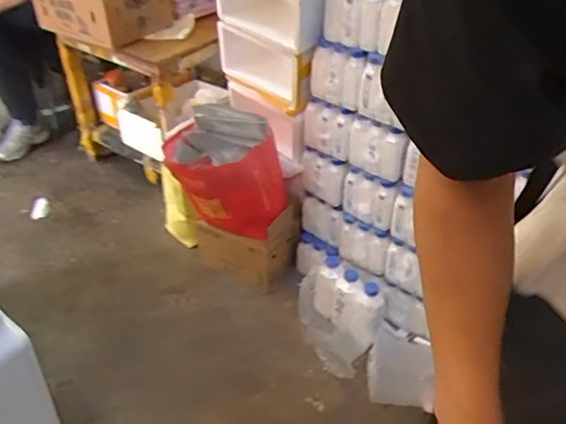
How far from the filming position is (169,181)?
162.1 centimetres

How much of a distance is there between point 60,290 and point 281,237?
692 mm

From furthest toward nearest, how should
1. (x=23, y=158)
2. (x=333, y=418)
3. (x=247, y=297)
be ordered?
(x=23, y=158)
(x=247, y=297)
(x=333, y=418)

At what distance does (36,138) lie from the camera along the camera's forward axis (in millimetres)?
2153

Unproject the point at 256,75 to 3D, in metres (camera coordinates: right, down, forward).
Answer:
(-0.075, -0.384, 1.446)

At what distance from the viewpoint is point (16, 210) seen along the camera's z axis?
1788 millimetres

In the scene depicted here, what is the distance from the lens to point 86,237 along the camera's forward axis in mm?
1757

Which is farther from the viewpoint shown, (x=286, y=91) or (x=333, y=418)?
(x=286, y=91)

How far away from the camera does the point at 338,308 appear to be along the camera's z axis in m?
1.40

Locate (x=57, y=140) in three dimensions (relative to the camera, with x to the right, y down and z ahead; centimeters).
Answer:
(-92.4, -29.3, 210.2)

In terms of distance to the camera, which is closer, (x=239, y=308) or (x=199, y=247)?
(x=239, y=308)

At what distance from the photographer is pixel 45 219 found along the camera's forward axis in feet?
5.87

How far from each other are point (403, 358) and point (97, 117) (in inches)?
58.76

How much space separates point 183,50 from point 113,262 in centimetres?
73.4

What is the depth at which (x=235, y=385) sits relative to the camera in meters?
1.34

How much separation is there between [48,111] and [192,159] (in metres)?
1.45

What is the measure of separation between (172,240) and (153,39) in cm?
66.0

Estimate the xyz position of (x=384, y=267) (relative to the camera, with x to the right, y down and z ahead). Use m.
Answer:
(0.277, 0.151, 1.402)

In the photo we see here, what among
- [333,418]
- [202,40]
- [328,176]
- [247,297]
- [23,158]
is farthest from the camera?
[23,158]

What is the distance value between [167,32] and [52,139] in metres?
0.79

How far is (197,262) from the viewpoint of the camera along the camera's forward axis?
63.93 inches

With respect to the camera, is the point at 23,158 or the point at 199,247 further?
the point at 23,158

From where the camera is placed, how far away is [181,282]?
1567 mm
